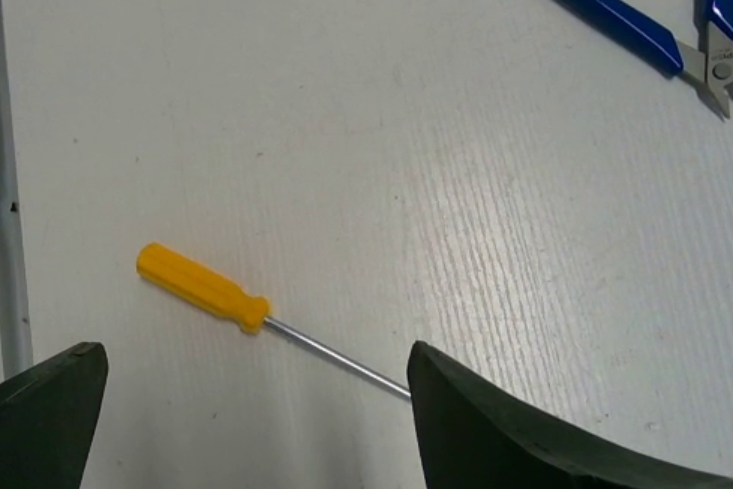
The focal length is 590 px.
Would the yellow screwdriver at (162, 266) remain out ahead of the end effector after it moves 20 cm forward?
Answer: No.
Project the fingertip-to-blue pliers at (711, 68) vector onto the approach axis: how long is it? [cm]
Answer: Approximately 16.5 cm.
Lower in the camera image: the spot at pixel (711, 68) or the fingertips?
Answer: The fingertips.
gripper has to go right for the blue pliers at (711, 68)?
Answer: Yes.
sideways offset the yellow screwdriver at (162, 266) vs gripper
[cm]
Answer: Left: 5.1 cm.
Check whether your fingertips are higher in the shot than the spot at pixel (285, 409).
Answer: Yes.
